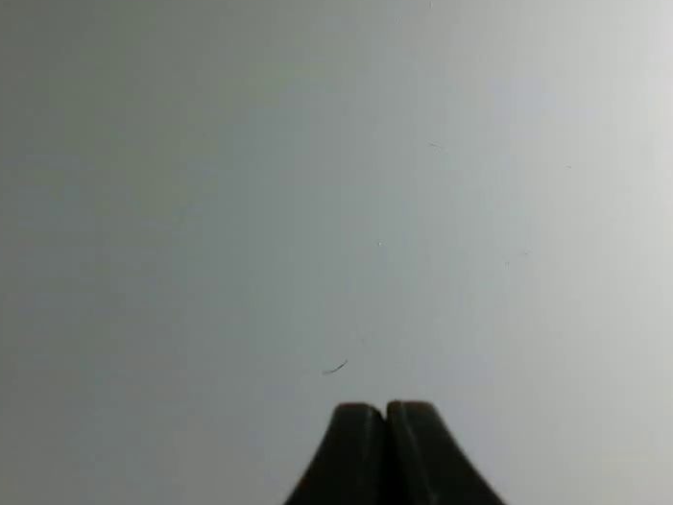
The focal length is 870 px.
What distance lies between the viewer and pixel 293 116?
859 millimetres

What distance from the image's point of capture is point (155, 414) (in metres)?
0.828

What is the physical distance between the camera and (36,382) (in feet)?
2.785

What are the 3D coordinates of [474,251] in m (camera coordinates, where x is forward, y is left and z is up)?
(0.819, -0.131, 0.001)

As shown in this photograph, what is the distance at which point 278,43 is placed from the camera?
0.873 metres

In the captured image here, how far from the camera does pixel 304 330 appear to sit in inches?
32.47

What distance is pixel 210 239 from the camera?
2.777 ft

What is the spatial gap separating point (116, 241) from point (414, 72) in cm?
33.6

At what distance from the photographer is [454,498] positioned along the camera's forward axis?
3.46 inches

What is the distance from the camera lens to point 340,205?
2.752ft

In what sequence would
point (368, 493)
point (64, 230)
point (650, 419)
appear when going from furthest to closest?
point (64, 230) → point (650, 419) → point (368, 493)

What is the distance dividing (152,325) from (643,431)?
46.4cm

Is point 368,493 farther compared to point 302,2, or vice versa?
point 302,2

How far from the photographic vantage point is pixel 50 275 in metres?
0.862

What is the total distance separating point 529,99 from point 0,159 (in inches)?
20.92

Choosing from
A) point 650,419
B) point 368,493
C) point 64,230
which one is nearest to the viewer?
point 368,493

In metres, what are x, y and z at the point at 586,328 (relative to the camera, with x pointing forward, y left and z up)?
(0.796, -0.229, -0.070)

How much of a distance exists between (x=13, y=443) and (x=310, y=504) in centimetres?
83.1

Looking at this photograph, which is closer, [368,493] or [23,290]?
[368,493]

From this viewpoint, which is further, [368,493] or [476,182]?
[476,182]

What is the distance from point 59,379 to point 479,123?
0.474 m

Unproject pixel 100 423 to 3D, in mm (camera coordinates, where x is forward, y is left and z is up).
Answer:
(834, 223, -162)

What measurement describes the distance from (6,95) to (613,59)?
61.1 centimetres
